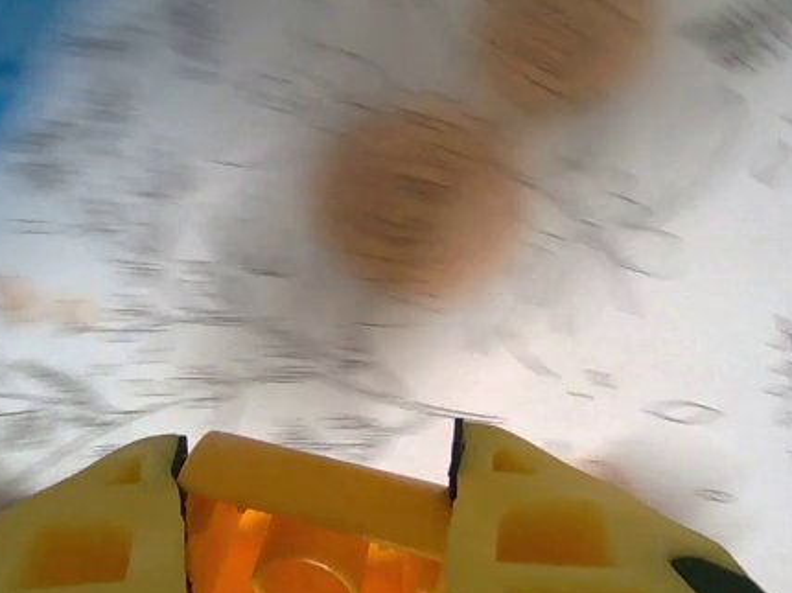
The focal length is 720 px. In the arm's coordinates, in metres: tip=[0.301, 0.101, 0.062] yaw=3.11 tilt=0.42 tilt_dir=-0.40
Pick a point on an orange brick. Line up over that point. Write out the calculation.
Orange brick: pixel (306, 573)
Going straight down, the gripper lands at: (415, 309)
Offset right in the image ≈ 0.005 m, after correcting for the viewing angle (in raw pixels, the point is left of the landing spot)
Offset up in the image ≈ 0.000 m
Image right, in the arm's axes = (cos(yaw), sin(yaw)) = (cos(3.11), sin(3.11)) = (-1.000, 0.032)
Image up, in the arm's axes = (-sin(yaw), cos(yaw)) = (-0.032, -1.000)
Move = offset right × image right + offset up × image up = 0.005 × (-1.000, 0.032) + 0.000 × (-0.032, -1.000) = (-0.005, 0.000) m
New position = tip + move = (0.301, 0.101) + (-0.005, 0.000) = (0.296, 0.101) m
Length of the move = √((-0.005)² + 0.000²) = 0.005 m
Lined up before moving (within 0.02 m)? 0.005 < 0.02, so yes
